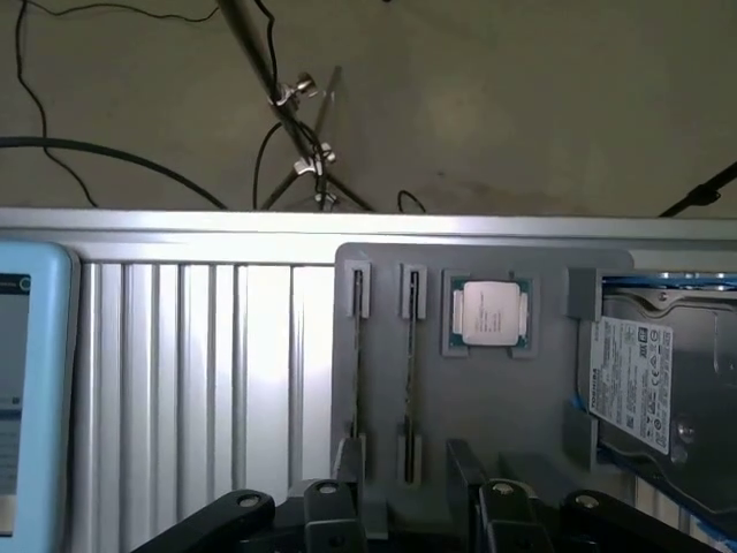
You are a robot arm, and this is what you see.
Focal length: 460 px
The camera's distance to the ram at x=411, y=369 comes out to 30.2 cm.
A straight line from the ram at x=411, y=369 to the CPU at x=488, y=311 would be 6.4 cm long.
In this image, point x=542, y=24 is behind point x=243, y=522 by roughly 110.5 cm.
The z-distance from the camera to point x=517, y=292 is 29.8 cm.
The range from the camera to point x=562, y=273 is 31.2 cm.
